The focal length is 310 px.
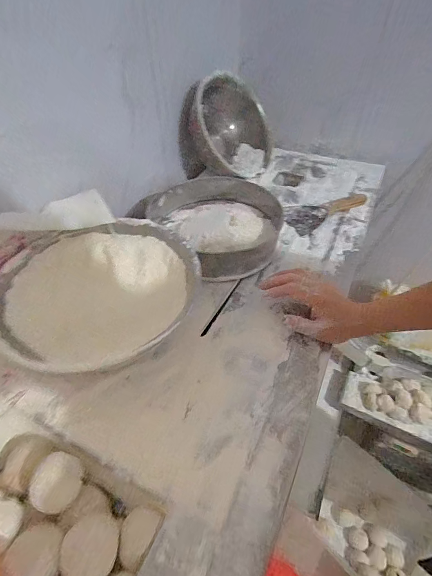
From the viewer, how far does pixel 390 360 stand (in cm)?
103.8

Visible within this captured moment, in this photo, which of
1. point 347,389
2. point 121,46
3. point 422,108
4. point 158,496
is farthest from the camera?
point 347,389

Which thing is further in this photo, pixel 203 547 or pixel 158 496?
pixel 158 496

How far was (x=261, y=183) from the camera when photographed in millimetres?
772

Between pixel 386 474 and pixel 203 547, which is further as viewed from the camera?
pixel 386 474

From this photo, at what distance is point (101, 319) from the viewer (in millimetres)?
459

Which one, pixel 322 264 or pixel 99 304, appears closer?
pixel 99 304

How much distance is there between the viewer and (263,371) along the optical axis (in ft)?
1.41

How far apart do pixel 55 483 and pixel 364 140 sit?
3.228 feet

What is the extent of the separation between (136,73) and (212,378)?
1.918 ft

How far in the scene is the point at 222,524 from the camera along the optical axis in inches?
12.13

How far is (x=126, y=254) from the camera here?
51.2 centimetres

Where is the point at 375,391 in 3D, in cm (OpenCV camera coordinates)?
(50.0, 32.5, 98.1)

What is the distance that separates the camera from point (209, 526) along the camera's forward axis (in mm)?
308

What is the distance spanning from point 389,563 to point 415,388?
0.53 meters

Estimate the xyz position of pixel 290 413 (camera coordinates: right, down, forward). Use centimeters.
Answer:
(9.1, 15.4, 38.4)

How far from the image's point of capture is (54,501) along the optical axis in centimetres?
31.6

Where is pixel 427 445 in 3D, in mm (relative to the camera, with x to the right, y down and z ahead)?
(631, 468, 933)

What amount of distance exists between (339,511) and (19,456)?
109.0 centimetres

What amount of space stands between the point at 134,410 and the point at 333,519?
1.02 meters

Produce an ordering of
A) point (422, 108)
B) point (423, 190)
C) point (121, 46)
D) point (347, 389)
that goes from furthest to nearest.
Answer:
point (347, 389) > point (423, 190) > point (422, 108) > point (121, 46)

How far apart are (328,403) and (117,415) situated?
875 millimetres

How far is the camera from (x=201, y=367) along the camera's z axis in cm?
43.3
